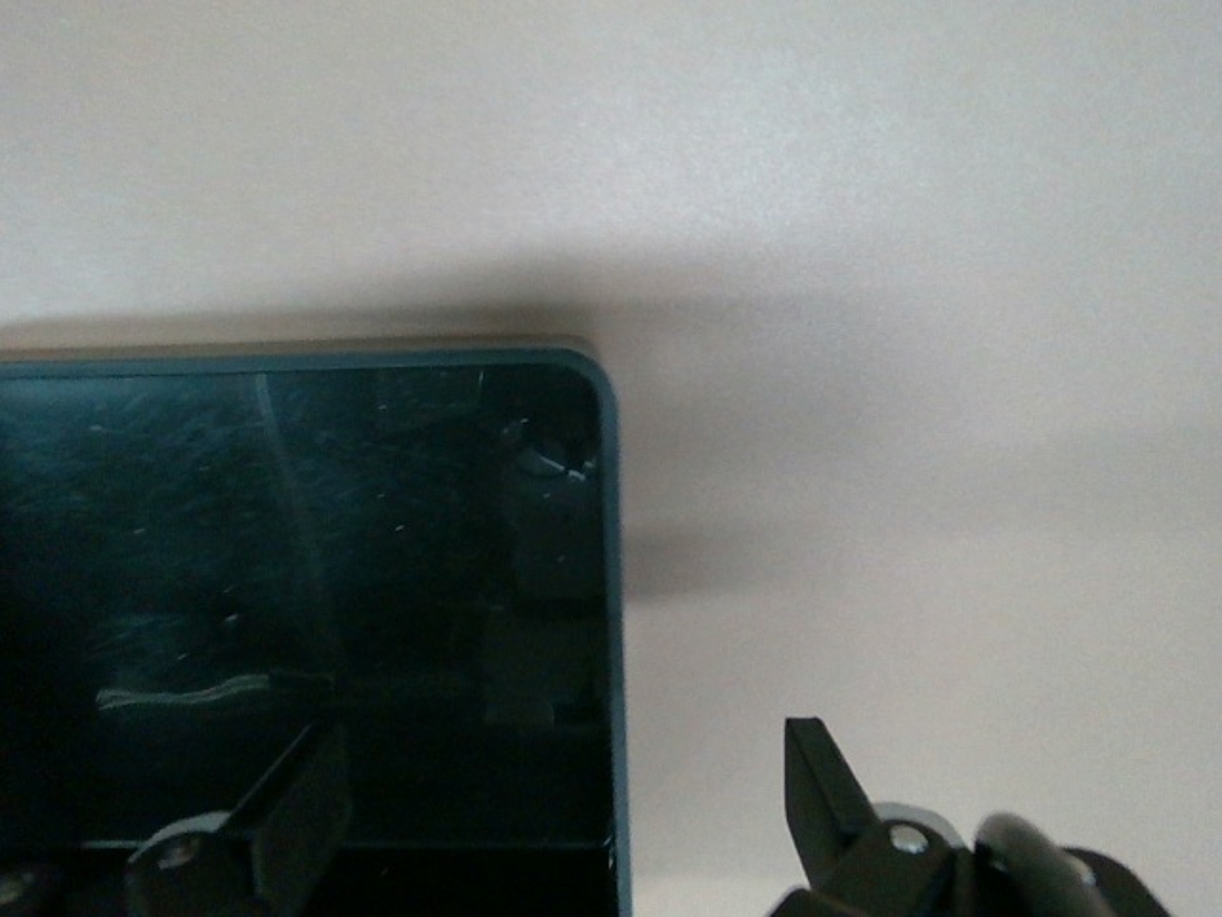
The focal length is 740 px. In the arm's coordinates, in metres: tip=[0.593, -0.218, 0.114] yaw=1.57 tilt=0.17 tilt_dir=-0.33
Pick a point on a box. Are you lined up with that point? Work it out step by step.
Box: at (606, 574)
Spot straight below the gripper: (599, 541)
Offset right in the picture ≈ 0.002 m
Offset up in the picture ≈ -0.013 m
Picture right, in the arm's axes = (cos(yaw), sin(yaw)) = (cos(1.57), sin(1.57)) = (0.001, 1.000)
Picture up, in the arm's axes = (-sin(yaw), cos(yaw)) = (-1.000, 0.001)
Move = offset right · picture right + offset up · picture up = 0.002 · (0.001, 1.000) + (-0.013) · (-1.000, 0.001) = (0.013, 0.002) m
Goal = tip + move = (0.593, -0.218) + (0.013, 0.002) = (0.606, -0.216) m
Distance to move = √(0.013² + 0.002²) = 0.013 m
Lined up (within 0.02 m)? 0.013 < 0.02, so yes
